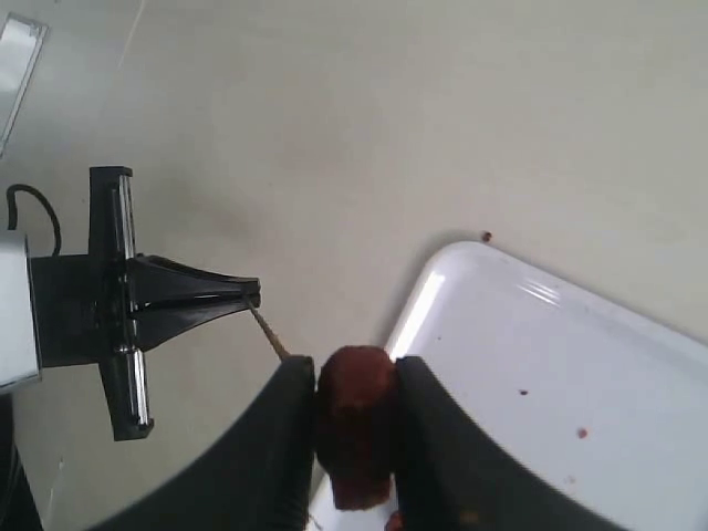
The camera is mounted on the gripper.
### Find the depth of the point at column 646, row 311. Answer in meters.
0.259 m

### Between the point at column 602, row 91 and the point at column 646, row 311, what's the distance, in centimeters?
12.2 cm

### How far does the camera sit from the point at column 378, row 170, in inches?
15.6 in

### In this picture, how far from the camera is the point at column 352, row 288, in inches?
15.2 in

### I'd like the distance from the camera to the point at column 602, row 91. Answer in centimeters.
30.0 cm

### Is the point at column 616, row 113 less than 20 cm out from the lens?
no

